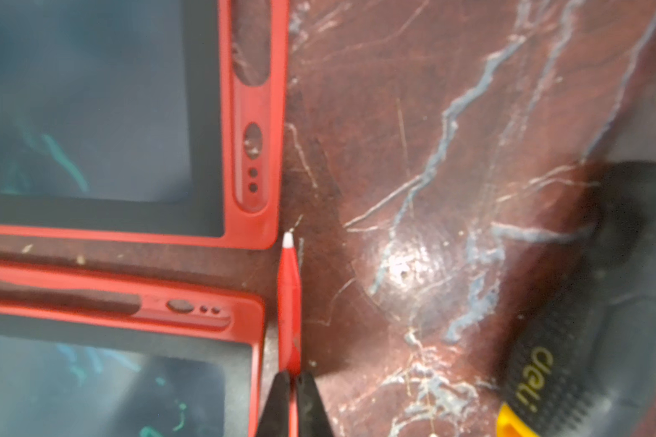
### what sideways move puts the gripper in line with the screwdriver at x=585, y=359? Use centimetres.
7.2 to the right

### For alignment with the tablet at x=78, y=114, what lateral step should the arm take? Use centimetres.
5.8 to the left

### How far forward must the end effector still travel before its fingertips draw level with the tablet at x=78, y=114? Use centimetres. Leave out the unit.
1.7

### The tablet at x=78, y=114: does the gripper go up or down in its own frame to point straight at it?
up

